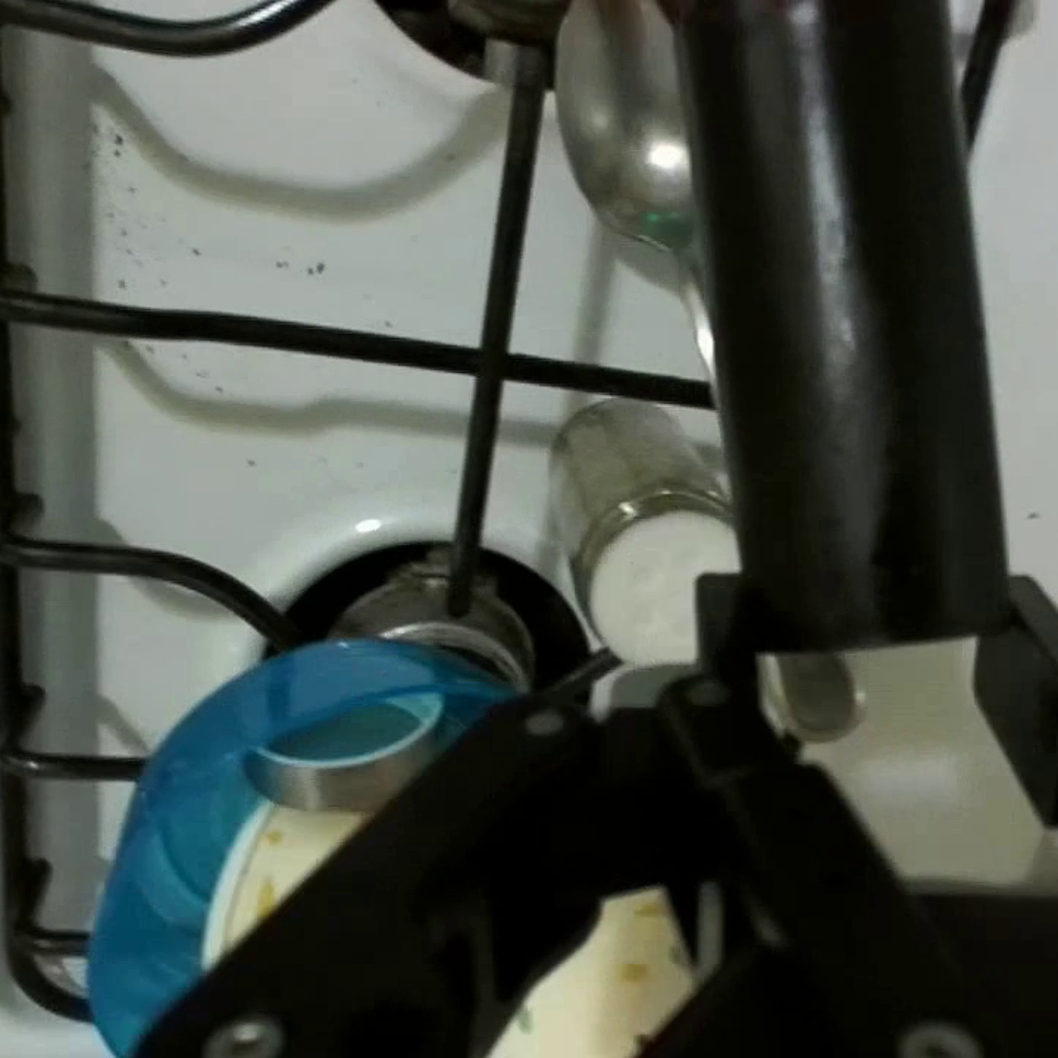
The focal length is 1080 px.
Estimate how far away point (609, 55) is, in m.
0.258
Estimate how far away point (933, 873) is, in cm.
38.3
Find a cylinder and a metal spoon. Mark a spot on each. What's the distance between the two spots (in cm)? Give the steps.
Cylinder: at (816, 75), depth: about 13.5 cm
Metal spoon: at (614, 78), depth: about 25.9 cm
Offset across the image: about 6.0 cm
Depth offset = 25.9 - 13.5 = 12.4 cm
Distance = sqrt(offset across the image^2 + depth offset^2) = sqrt(6.0^2 + 12.4^2) = 13.8 cm
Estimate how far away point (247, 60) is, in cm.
26.1
